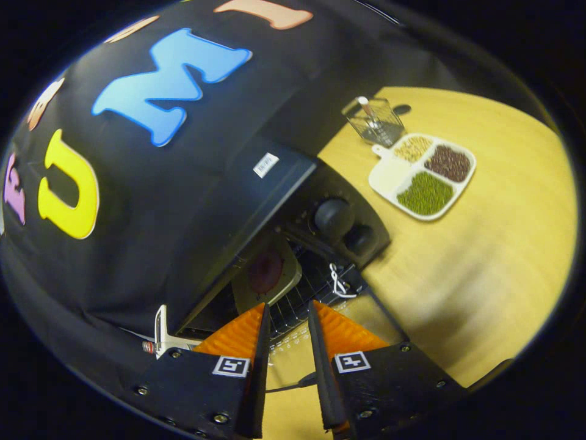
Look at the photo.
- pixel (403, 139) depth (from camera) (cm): 31
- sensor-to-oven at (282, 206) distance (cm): 15
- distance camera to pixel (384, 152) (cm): 33
